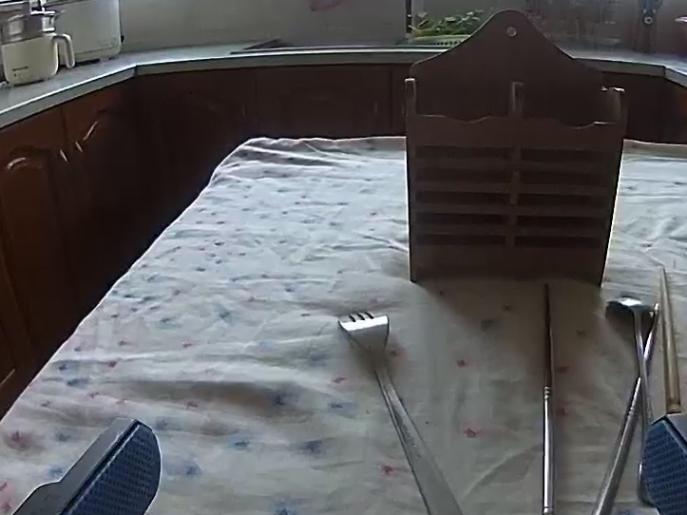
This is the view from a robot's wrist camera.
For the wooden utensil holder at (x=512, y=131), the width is 143 millimeters.
